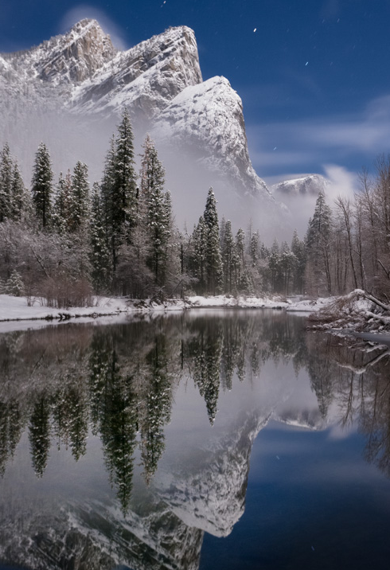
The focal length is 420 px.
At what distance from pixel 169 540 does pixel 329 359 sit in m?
12.8

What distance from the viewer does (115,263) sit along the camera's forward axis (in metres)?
54.6

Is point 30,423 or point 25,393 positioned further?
point 25,393

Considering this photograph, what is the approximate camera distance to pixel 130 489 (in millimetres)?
5363

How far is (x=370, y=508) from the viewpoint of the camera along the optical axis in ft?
15.7

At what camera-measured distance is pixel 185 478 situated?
5.66 metres

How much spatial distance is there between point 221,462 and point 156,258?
45.7 meters

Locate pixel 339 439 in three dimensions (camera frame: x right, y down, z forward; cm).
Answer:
(249, 264, 719)

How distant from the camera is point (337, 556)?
12.7ft

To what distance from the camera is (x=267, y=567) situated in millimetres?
3774

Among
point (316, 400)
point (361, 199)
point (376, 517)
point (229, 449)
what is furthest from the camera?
point (361, 199)

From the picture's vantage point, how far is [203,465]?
19.9ft

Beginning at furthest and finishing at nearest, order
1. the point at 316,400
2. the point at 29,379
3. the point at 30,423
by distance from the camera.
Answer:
the point at 29,379
the point at 316,400
the point at 30,423

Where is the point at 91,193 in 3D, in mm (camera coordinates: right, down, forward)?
(-15379, -13775, 63470)

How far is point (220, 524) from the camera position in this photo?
4619mm

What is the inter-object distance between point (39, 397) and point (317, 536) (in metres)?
7.39

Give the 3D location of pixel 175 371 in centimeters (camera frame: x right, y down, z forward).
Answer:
(-58, 268, 1333)

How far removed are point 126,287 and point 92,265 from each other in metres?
4.97

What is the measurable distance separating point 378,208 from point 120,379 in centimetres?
3197

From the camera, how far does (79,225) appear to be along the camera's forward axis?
172ft

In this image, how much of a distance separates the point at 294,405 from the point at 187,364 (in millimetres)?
5863

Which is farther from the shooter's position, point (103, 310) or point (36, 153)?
point (36, 153)

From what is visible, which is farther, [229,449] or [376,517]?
[229,449]
